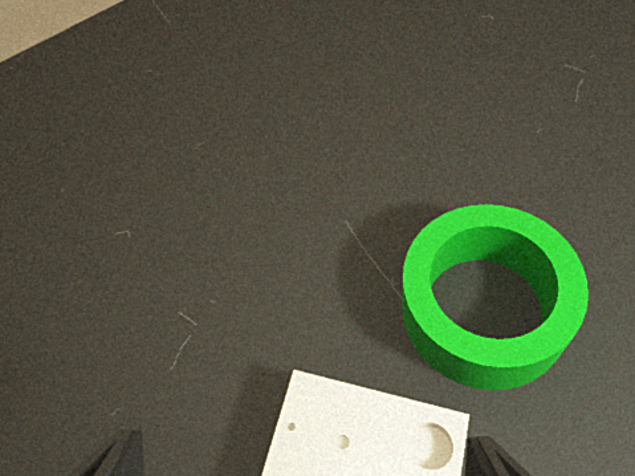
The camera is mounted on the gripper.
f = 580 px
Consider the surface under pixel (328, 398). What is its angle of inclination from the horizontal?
0°
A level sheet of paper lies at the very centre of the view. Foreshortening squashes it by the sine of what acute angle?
60°
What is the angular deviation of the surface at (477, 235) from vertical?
0°
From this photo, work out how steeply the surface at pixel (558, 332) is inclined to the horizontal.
0°
